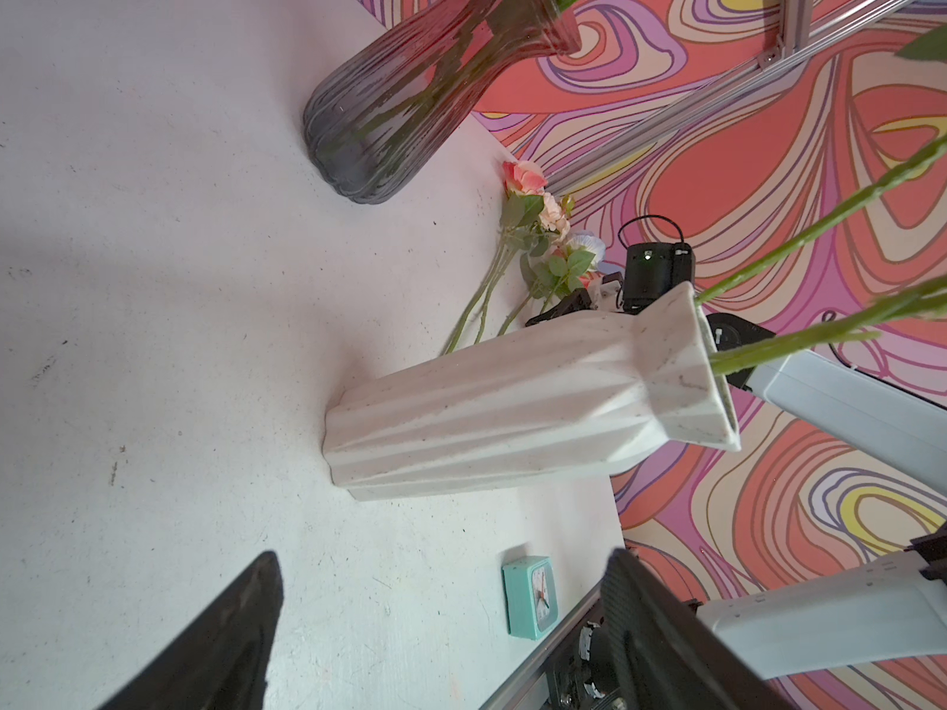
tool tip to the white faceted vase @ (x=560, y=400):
108 mm
